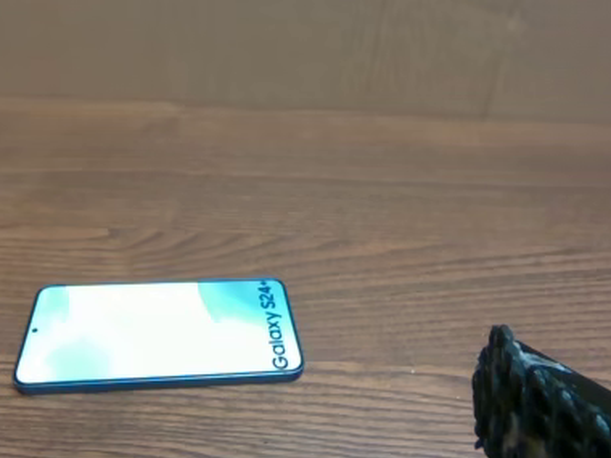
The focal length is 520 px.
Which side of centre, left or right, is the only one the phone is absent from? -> Right
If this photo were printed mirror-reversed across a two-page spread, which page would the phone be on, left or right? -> Right
